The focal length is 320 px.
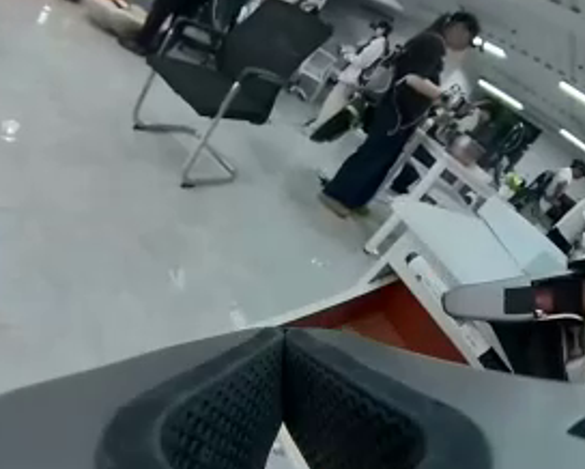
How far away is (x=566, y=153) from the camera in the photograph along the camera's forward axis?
14.294 feet

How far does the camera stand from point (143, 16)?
8.172ft

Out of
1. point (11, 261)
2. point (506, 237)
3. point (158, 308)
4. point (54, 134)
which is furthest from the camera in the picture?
point (54, 134)

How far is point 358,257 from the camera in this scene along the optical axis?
1.99m

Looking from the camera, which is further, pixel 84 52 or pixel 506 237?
pixel 84 52

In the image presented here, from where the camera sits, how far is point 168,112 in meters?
1.90

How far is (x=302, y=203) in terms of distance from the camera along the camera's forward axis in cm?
207.8

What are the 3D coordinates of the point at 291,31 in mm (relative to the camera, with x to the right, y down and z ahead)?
(1, -1010, 1420)

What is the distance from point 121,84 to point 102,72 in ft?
0.59

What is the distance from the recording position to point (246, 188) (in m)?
1.81

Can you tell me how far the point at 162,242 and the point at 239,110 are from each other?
0.67 meters

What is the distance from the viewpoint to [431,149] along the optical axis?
6.320 feet

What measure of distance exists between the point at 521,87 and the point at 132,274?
231.73 inches

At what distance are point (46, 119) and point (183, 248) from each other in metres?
0.88

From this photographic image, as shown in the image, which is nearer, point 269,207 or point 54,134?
point 54,134

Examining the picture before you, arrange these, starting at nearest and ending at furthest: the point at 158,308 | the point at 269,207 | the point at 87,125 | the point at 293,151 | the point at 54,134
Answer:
the point at 158,308 < the point at 54,134 < the point at 87,125 < the point at 269,207 < the point at 293,151

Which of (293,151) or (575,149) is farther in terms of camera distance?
(575,149)

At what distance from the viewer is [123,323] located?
85.6 centimetres

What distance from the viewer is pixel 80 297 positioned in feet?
2.68

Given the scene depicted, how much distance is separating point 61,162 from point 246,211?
88.3 centimetres

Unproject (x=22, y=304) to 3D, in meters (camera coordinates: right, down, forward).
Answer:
(-0.678, 0.208, 0.694)

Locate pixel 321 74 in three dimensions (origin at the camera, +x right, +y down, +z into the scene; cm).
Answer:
(48.7, -254.4, 476.7)

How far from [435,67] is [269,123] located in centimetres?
166.3
